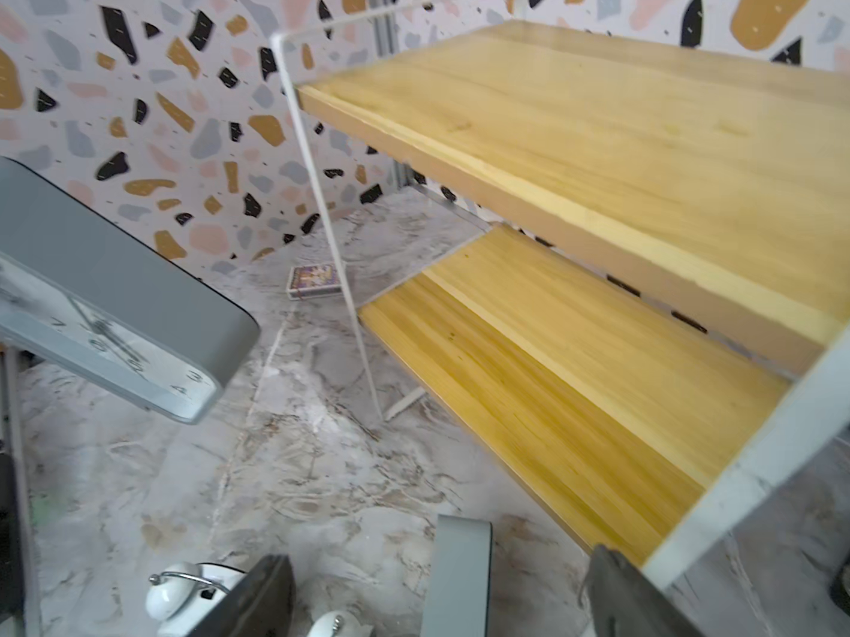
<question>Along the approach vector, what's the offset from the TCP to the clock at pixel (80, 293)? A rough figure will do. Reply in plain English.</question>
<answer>Looking down the gripper's axis, the fingertips are behind the clock at pixel (80, 293) by 5 in.</answer>
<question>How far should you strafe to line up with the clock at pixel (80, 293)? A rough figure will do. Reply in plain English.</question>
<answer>Taken left-right from the claw, the clock at pixel (80, 293) is located 7 in to the left.</answer>
